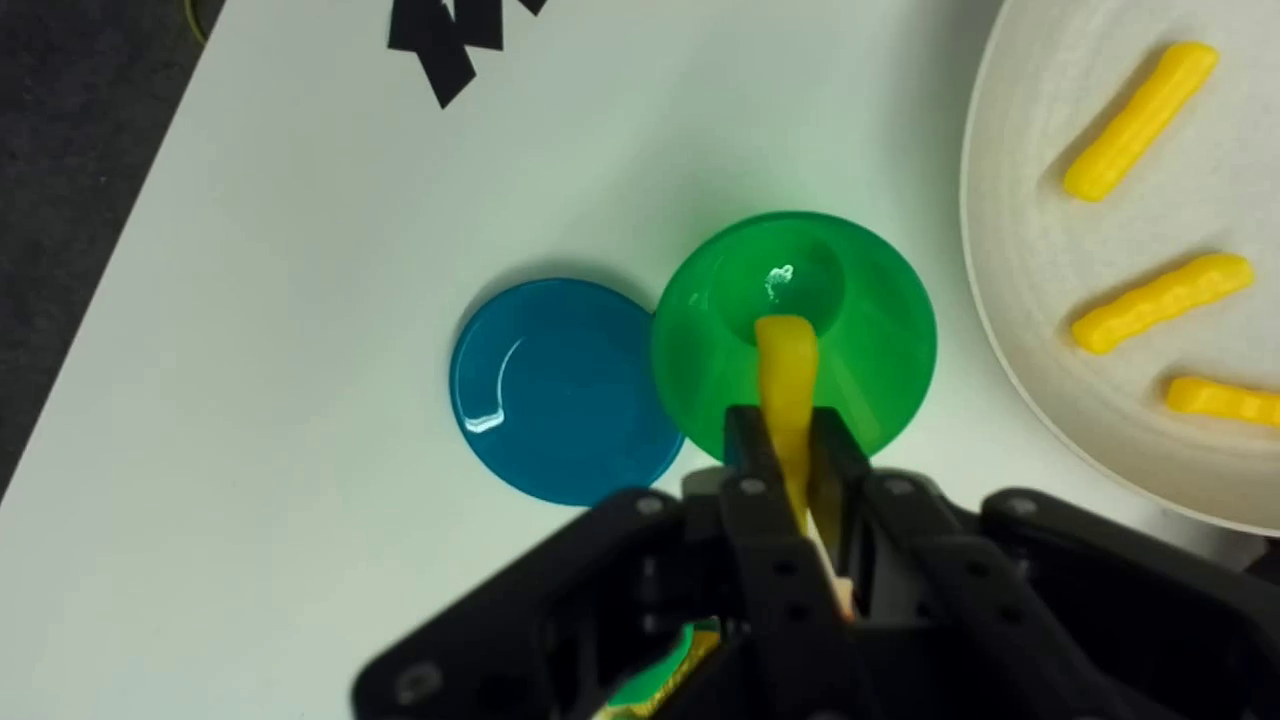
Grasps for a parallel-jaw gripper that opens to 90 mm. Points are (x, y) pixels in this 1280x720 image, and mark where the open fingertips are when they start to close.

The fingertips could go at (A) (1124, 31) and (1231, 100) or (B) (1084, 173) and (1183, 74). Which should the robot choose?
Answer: A

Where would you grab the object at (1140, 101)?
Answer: [[1087, 94], [1175, 156]]

